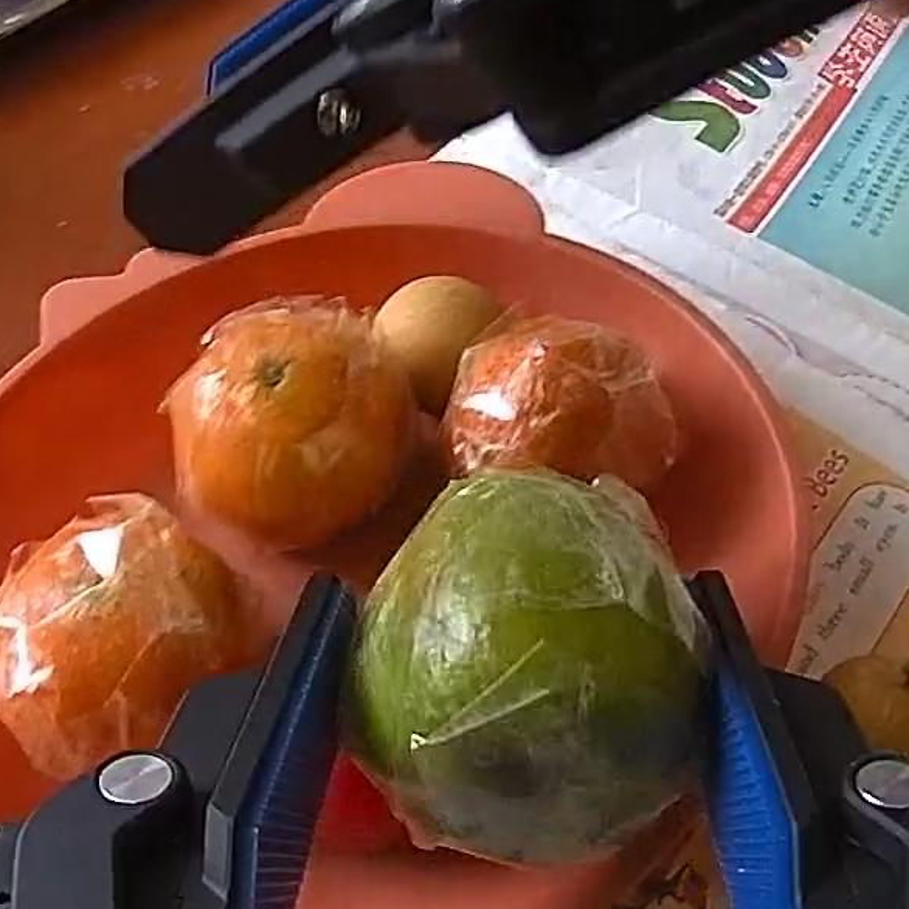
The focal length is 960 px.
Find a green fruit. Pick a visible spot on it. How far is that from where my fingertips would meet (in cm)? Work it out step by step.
Where the fingertips would meet: at (511, 624), depth ≈ 13.1 cm
Green fruit: at (525, 681), depth ≈ 8.7 cm
Forward = object depth - fingertip depth = 8.7 - 13.1 = -4.4 cm
Right of the fingertips ≈ 0.1 cm
Down from the fingertips ≈ -0.6 cm
Straight-line distance = √(forward² + right² + down²) = √((-4.4)² + 0.1² + (-0.6)²) = 4.4 cm
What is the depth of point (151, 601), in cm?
12.3
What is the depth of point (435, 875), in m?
0.126
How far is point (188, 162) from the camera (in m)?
0.122
